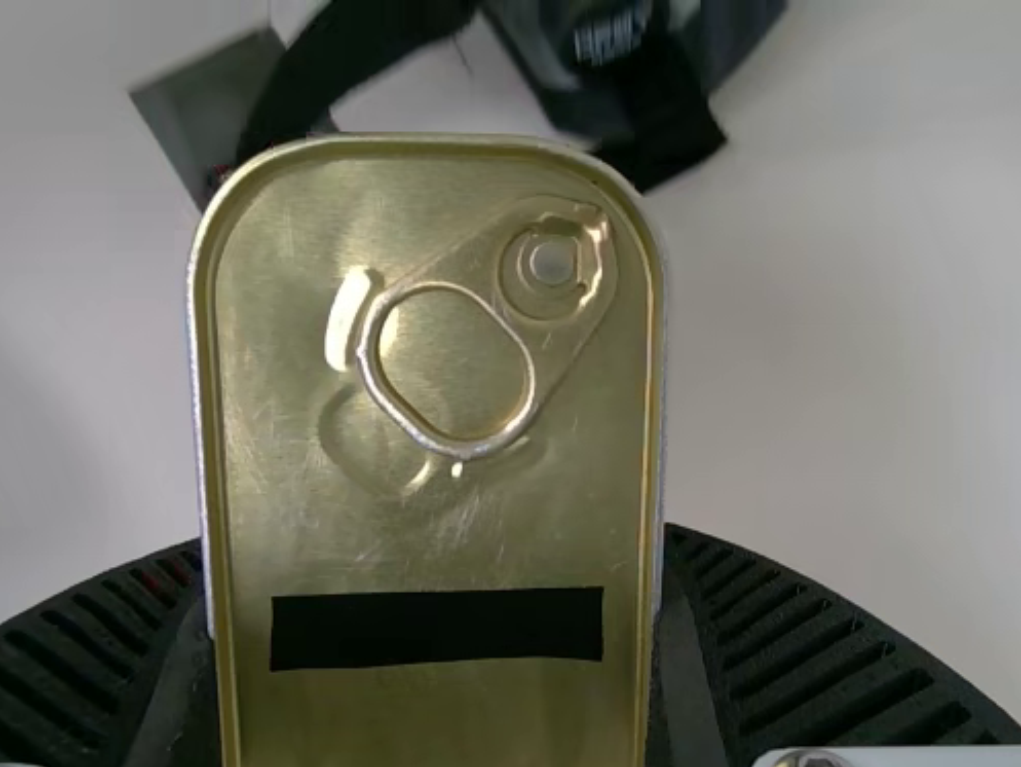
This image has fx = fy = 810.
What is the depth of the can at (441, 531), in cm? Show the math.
Real span ≈ 5.4 cm
Endpoints: (204, 531), (660, 531)
Span in the image = 660 - 204 = 456 px
Distance from the camera = focal length · real span / span in the image = 810 · 5.4 / 456 = 9.6 cm
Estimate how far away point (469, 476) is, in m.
0.095
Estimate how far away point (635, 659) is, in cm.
9.9
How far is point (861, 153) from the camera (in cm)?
29.9
